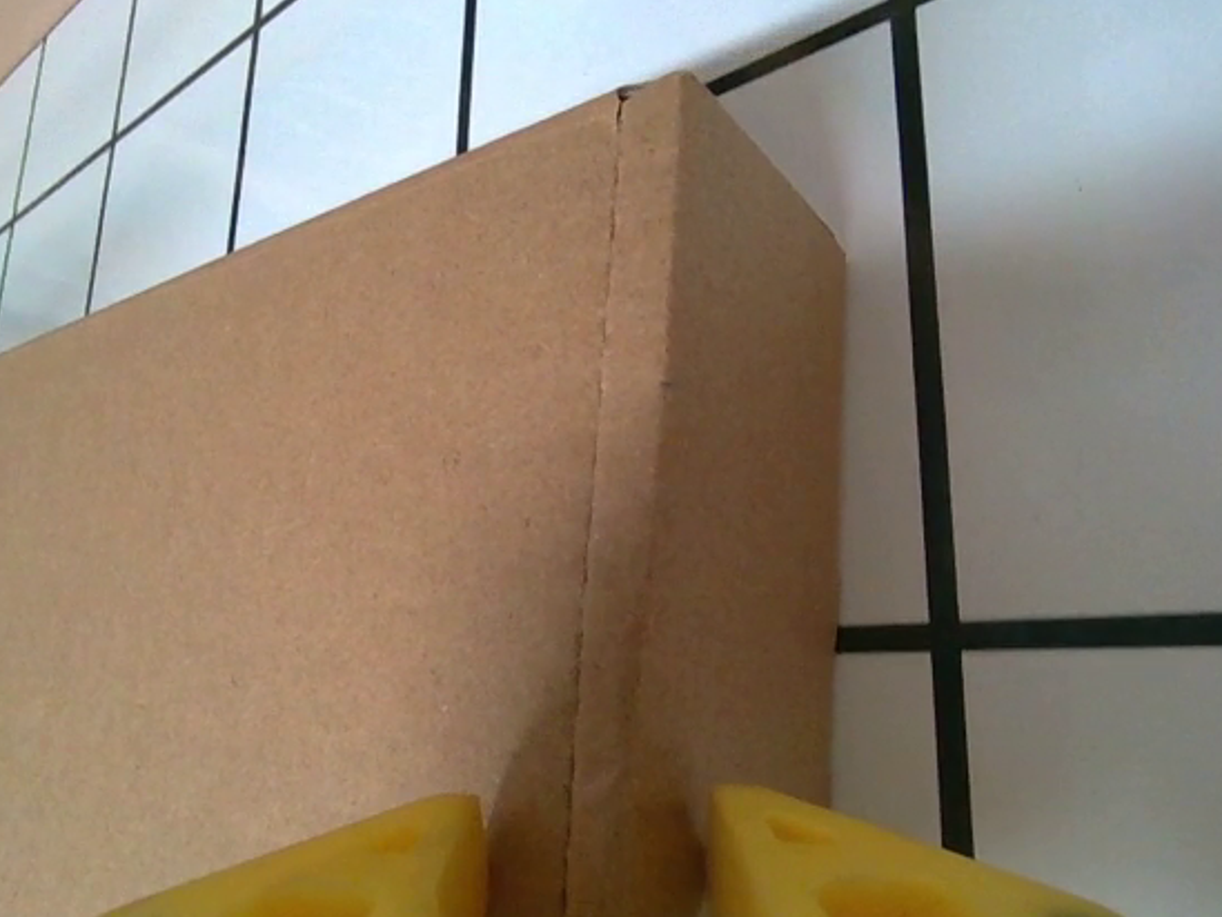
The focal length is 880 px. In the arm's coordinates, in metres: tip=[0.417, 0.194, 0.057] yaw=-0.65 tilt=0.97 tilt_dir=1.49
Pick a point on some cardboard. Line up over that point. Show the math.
Cardboard: pixel (437, 492)
Going straight down, the gripper lands at: (593, 836)
Offset right in the picture ≈ -0.022 m
Offset up in the picture ≈ 0.042 m
Picture right, in the arm's axes = (cos(yaw), sin(yaw)) = (cos(-0.65), sin(-0.65)) = (0.796, -0.605)
Picture up, in the arm's axes = (-sin(yaw), cos(yaw)) = (0.605, 0.796)
Move = offset right × picture right + offset up × picture up = -0.022 × (0.796, -0.605) + 0.042 × (0.605, 0.796) = (0.008, 0.047) m
New position = tip + move = (0.417, 0.194) + (0.008, 0.047) = (0.425, 0.241) m
Distance to move = √(0.008² + 0.047²) = 0.048 m
Already lined up (within 0.02 m)? 0.048 ≥ 0.02, so no
